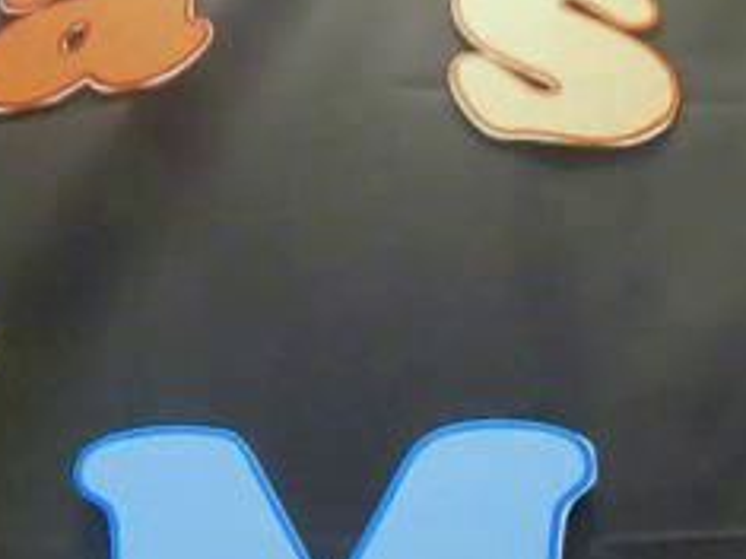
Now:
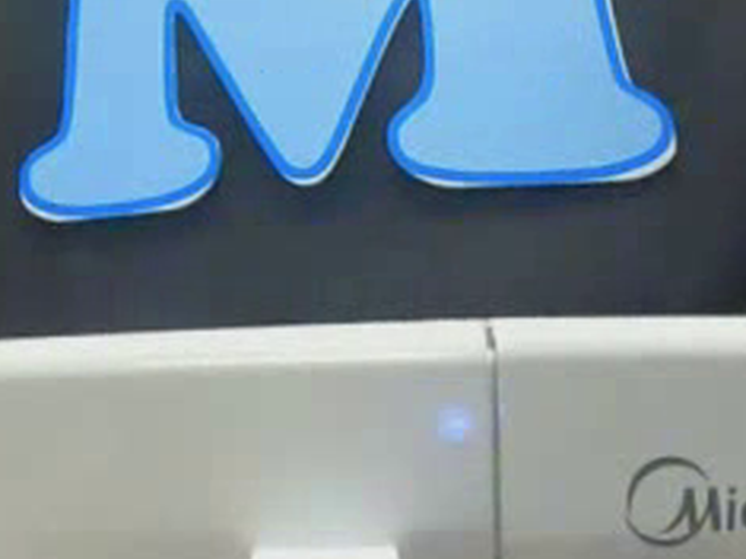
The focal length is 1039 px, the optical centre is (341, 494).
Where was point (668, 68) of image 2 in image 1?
out of view
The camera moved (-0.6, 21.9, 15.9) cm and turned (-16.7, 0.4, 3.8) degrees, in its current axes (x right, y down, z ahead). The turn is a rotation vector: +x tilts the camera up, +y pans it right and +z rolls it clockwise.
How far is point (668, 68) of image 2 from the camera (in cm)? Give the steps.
Same point in image 1: out of view, so can't triangulate
Estimated depth ≈ 45.9 cm
